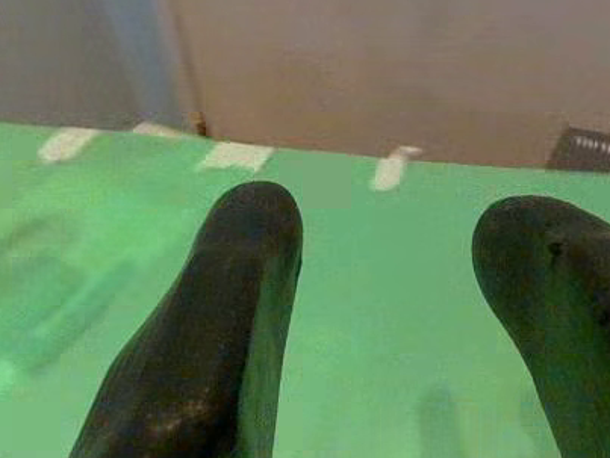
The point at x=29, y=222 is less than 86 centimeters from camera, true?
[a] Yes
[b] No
a
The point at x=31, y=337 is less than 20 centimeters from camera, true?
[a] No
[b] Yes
a
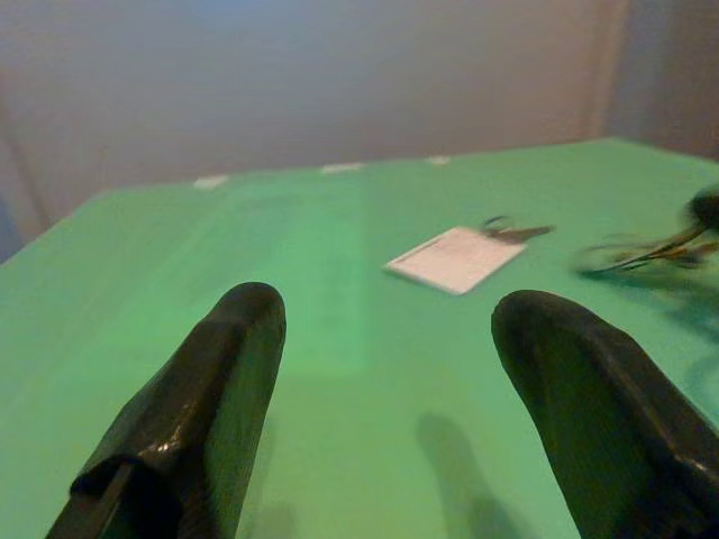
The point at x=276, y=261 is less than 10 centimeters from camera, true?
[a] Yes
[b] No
b
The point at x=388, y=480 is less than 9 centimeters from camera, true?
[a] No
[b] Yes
a
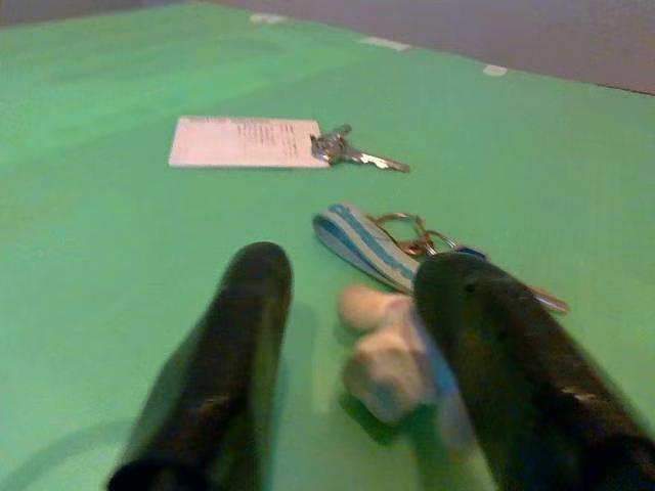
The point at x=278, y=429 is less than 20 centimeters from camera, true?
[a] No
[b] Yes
b
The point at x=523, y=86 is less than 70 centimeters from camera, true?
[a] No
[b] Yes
b
